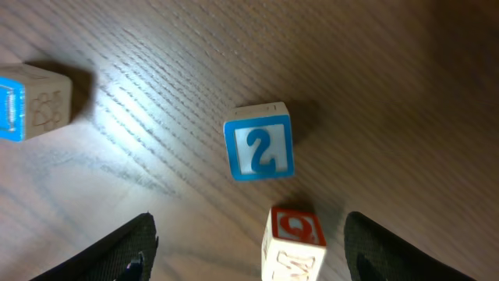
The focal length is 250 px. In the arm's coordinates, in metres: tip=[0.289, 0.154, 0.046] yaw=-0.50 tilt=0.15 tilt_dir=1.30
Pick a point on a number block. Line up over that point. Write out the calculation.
Number block: pixel (293, 244)
Spot straight below the gripper: (250, 170)
Gap right in the picture: about 0.023 m
Gap up in the picture: about -0.028 m
Picture right, in the arm's axes = (cos(yaw), sin(yaw)) = (cos(-0.50), sin(-0.50)) = (0.878, -0.479)
Picture up, in the arm's axes = (-sin(yaw), cos(yaw)) = (0.479, 0.878)
Move = gap right * picture right + gap up * picture up = 0.023 * (0.878, -0.479) + (-0.028) * (0.479, 0.878) = (0.007, -0.036) m
New position = tip + move = (0.289, 0.154) + (0.007, -0.036) = (0.296, 0.118) m
Distance to move = sqrt(0.007^2 + (-0.036)^2) = 0.037 m
Lined up before moving (within 0.02 m)? 0.037 >= 0.02, so no
